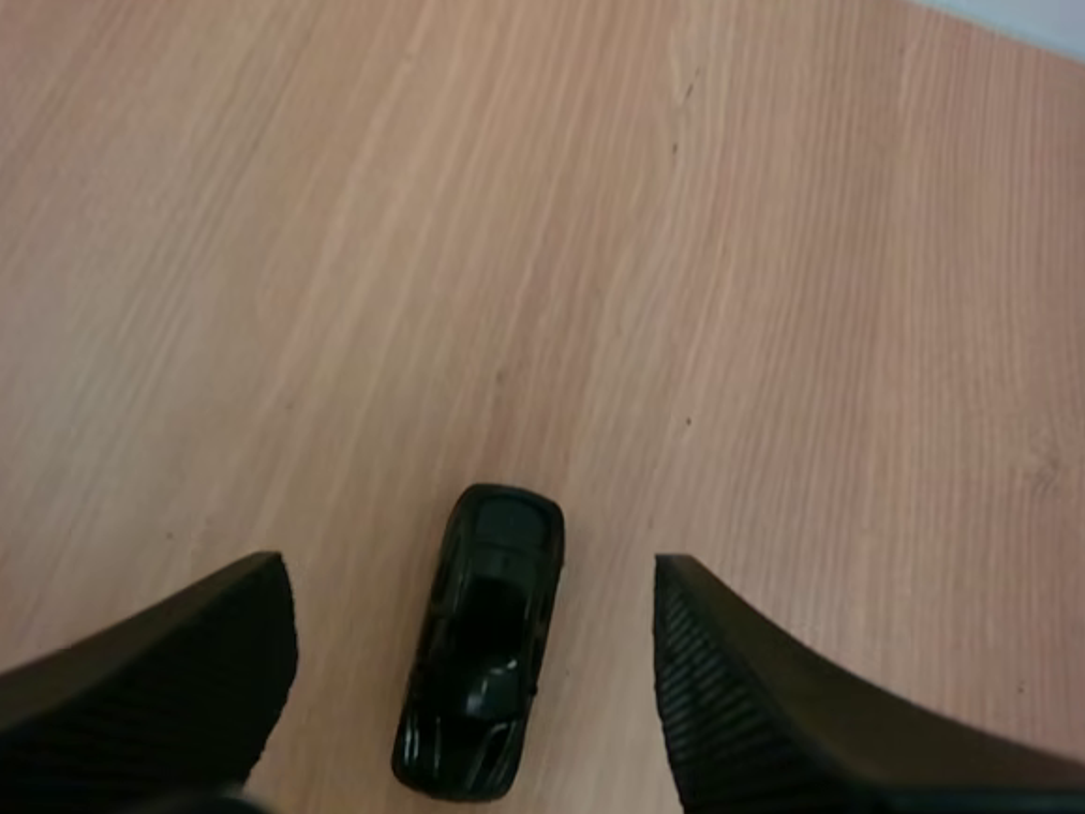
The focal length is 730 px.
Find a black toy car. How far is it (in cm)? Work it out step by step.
Location: (482, 651)
Opposite edges: (422, 630), (543, 659)
Span in pixels = √((543 − 422)² + (659 − 630)²) = 124 px
Actual span ≈ 2.7 cm
Depth = focal length × actual span ÷ span in pixels = 730 × 2.7 ÷ 124 = 15.9 cm
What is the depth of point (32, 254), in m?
0.182
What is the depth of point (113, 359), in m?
0.178
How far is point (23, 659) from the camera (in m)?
0.157
